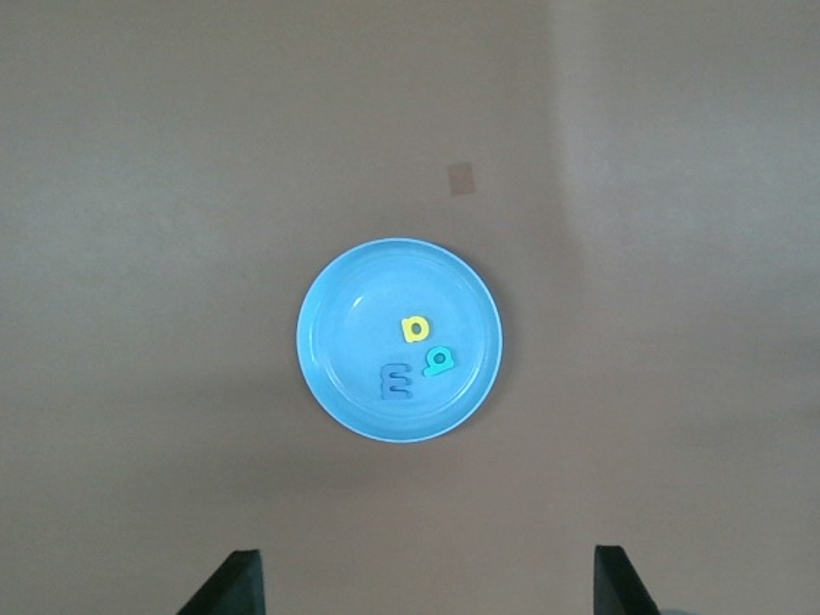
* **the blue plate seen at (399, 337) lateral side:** left
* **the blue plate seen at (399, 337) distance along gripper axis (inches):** 15.7
